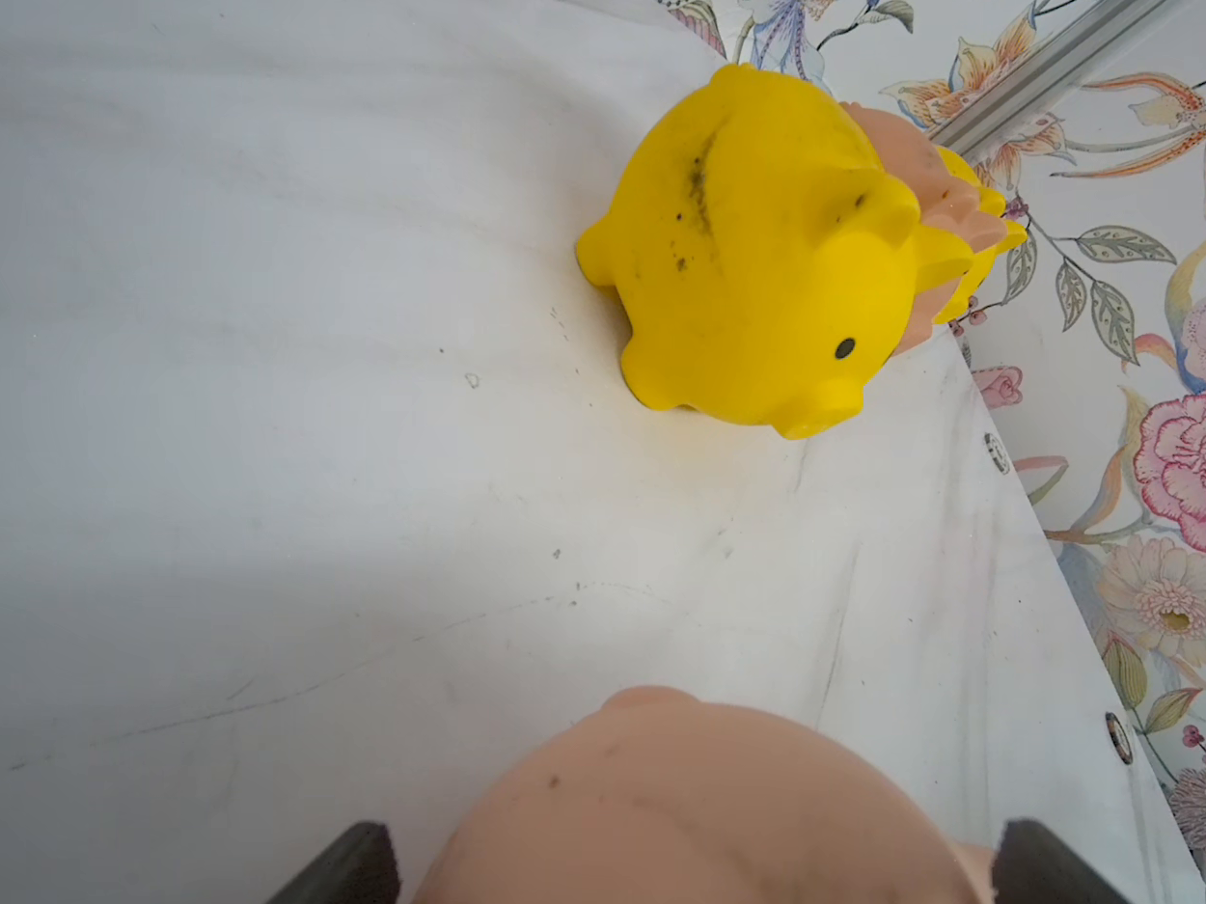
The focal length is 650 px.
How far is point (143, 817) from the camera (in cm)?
10.2
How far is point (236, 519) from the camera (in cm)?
12.7
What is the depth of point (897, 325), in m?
0.217
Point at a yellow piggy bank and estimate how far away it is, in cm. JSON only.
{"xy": [766, 256], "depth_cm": 18.8}
